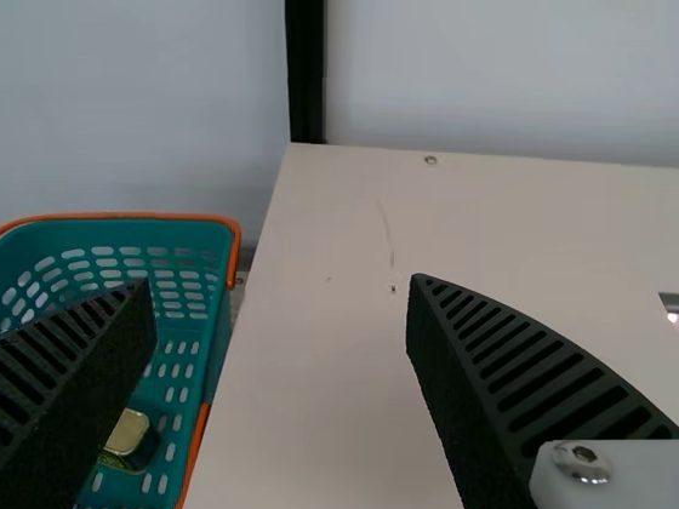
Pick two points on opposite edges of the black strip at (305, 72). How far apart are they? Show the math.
True span ~ 3.9 cm
Edges: (287, 72), (324, 72)
Span in pixels = 324 - 287 = 37 px
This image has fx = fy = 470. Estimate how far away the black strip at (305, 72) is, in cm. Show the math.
Distance = focal length * true span / span in pixels = 470 * 3.9 / 37 = 49.5 cm
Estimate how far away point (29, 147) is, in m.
0.640
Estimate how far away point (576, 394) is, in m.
0.084
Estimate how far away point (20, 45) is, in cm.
53.9
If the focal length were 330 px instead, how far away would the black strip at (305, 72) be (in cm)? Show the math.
Distance = focal length * true span / span in pixels = 330 * 3.9 / 37 = 34.8 cm
